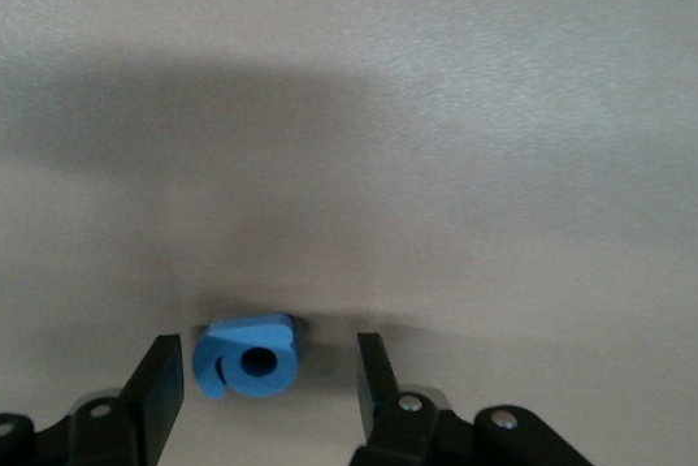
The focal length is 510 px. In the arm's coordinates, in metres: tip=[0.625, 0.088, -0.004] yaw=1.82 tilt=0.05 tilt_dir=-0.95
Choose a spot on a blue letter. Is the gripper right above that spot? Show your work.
Blue letter: at (252, 361)
Spot straight below the gripper: (268, 355)
Gap right in the picture: about -0.004 m
Gap up in the picture: about 0.000 m
Picture right, in the arm's axes = (cos(yaw), sin(yaw)) = (cos(1.82), sin(1.82)) = (-0.247, 0.969)
Picture up, in the arm's axes = (-sin(yaw), cos(yaw)) = (-0.969, -0.247)
Move = gap right * picture right + gap up * picture up = -0.004 * (-0.247, 0.969) + 0.000 * (-0.969, -0.247) = (0.001, -0.004) m
Goal = tip + move = (0.625, 0.088) + (0.001, -0.004) = (0.626, 0.084) m
Length of the move = sqrt(0.001^2 + (-0.004)^2) = 0.004 m
Lined up (within 0.02 m)? 0.004 < 0.02, so yes
